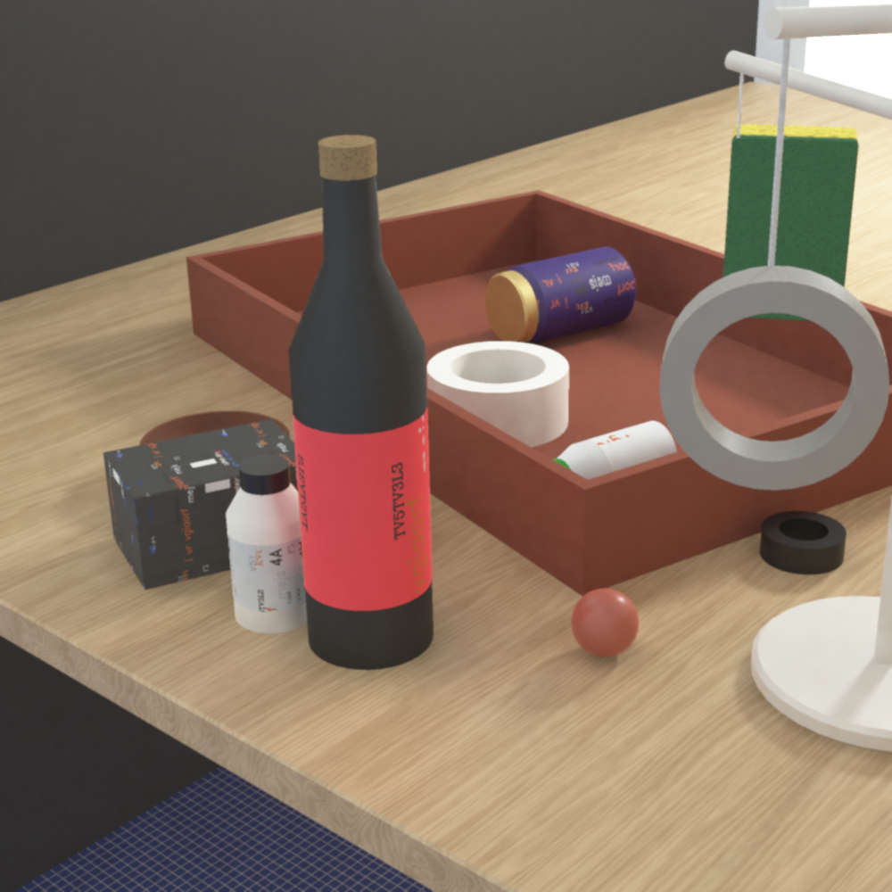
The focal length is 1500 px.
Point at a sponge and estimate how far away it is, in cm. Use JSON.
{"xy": [802, 201], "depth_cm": 82.3}
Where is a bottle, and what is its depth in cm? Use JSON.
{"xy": [267, 548], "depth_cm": 88.7}
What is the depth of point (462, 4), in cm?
190.5
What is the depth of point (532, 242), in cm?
157.7
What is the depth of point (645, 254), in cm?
143.1
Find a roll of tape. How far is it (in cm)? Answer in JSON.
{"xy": [803, 542], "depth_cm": 96.3}
